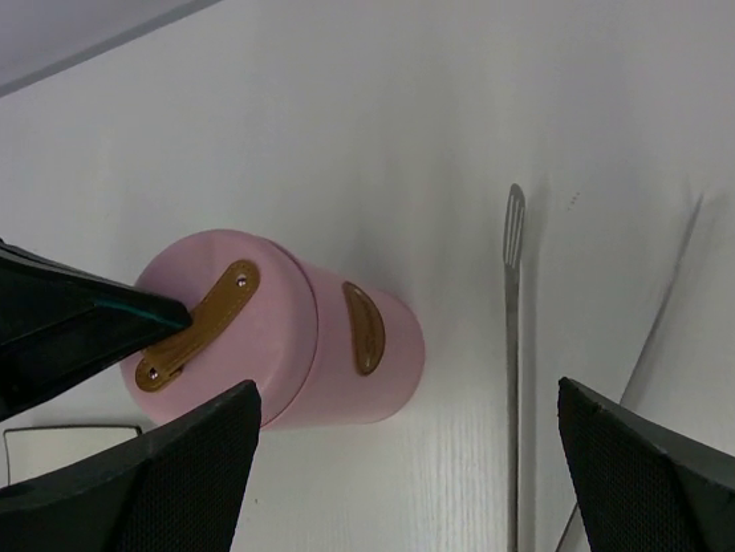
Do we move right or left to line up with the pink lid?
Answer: Left
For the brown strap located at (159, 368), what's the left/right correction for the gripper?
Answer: 12.2 cm to the left
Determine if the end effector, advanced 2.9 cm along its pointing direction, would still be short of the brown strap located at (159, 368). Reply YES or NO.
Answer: YES
